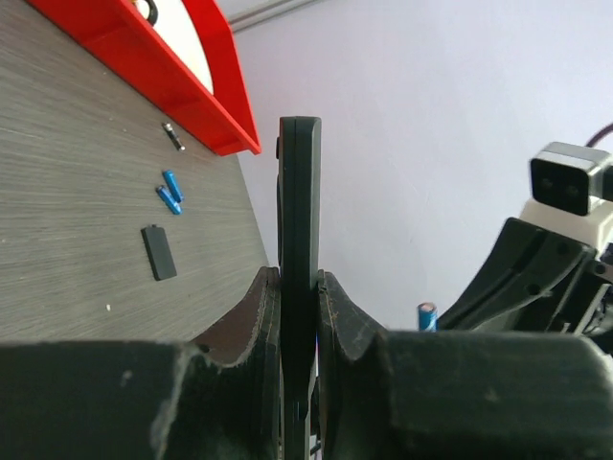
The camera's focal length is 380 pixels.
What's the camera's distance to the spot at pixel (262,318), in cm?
It's 9.4 cm away.
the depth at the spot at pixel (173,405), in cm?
That's 3.2 cm.
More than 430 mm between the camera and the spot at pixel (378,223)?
yes
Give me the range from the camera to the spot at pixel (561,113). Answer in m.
0.768 m.
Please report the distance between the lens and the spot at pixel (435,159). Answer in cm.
Around 80.4 cm.
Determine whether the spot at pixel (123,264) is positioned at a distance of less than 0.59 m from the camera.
yes
